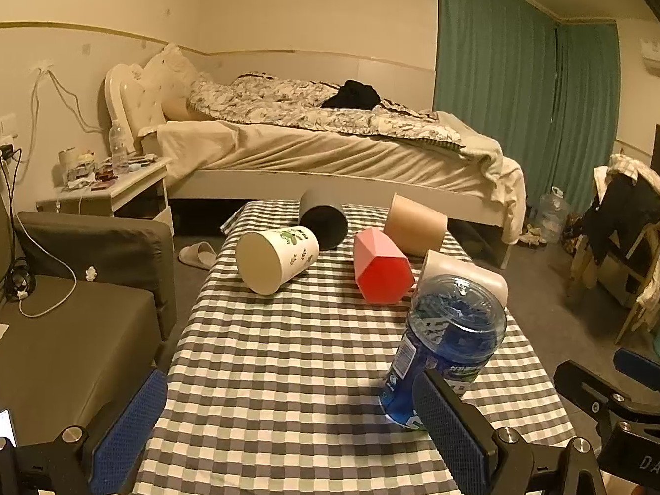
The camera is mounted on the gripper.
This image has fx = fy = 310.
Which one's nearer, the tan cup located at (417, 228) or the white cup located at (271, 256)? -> Closer: the white cup
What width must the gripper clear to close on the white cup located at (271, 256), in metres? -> 0.060 metres, roughly.
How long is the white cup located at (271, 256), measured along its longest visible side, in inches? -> Estimated 3.7 inches.
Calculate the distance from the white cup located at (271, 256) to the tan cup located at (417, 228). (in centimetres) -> About 21.7 centimetres, straight-line.
